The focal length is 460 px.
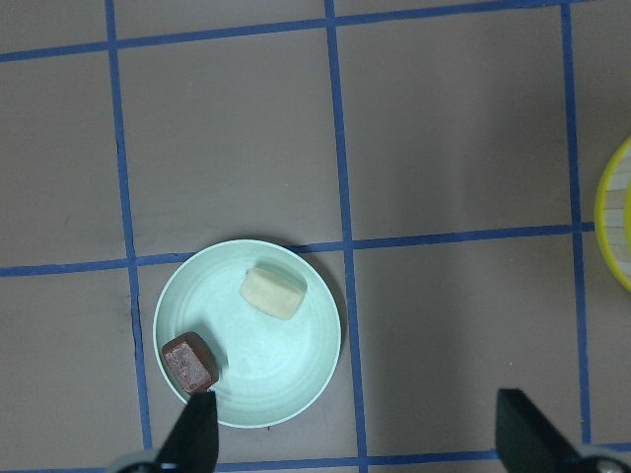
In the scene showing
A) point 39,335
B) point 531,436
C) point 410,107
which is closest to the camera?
point 531,436

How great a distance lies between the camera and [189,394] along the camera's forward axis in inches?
18.62

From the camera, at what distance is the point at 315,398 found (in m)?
0.481

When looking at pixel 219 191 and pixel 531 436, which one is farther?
pixel 219 191

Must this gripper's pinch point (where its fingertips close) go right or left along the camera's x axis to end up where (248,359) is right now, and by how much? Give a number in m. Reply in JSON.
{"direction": "left", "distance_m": 0.089}

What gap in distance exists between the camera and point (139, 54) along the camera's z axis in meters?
0.505

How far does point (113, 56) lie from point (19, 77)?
113 millimetres

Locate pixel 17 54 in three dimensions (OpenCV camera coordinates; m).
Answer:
(-0.340, -0.208, 0.513)

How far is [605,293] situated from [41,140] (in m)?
0.641

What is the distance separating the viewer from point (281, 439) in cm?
51.2

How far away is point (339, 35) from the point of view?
492 mm

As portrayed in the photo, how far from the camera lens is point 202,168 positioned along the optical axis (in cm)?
50.6

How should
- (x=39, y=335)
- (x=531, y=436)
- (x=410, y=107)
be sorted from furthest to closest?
(x=39, y=335)
(x=410, y=107)
(x=531, y=436)

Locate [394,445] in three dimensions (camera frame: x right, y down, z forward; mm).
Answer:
(85, 229, 505)

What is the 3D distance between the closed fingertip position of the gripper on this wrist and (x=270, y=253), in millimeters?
338

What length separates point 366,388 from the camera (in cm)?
50.4

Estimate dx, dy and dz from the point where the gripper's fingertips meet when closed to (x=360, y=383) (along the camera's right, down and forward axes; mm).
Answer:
(34, 103, 344)

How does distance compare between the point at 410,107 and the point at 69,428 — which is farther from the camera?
the point at 69,428

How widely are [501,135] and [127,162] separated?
1.341 feet

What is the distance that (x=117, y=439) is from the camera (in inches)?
20.60

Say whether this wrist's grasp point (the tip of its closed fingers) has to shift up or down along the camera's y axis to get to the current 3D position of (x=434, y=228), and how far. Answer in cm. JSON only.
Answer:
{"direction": "up", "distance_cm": 6.8}

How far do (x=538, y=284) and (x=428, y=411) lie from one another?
18.2cm

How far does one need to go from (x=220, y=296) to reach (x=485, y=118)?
345mm

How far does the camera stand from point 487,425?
498 mm

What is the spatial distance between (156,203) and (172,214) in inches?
0.85

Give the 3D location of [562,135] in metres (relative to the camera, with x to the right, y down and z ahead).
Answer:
(0.257, -0.108, 0.481)

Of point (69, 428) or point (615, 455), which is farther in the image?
point (69, 428)
